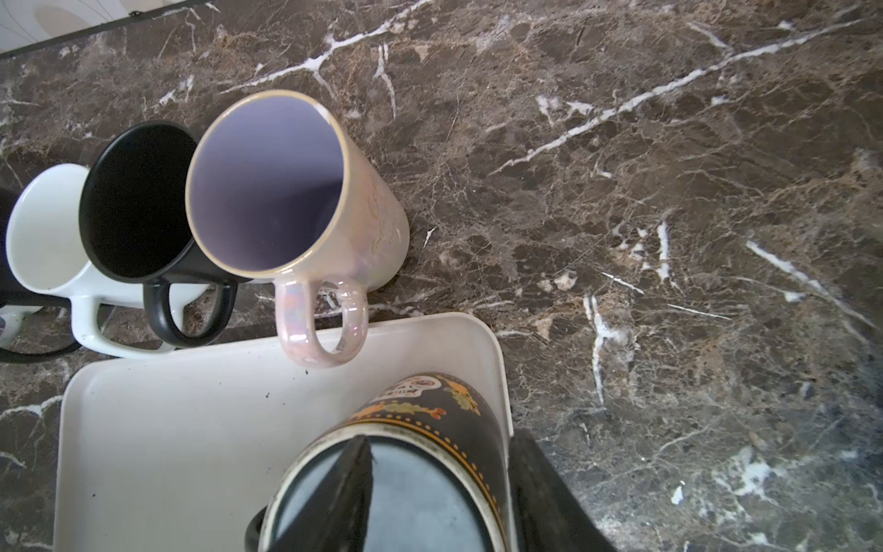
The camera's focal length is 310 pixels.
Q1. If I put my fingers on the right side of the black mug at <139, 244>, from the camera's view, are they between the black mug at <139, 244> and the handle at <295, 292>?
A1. yes

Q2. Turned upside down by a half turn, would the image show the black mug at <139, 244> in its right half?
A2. yes

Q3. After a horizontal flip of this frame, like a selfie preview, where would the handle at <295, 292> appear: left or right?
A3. right

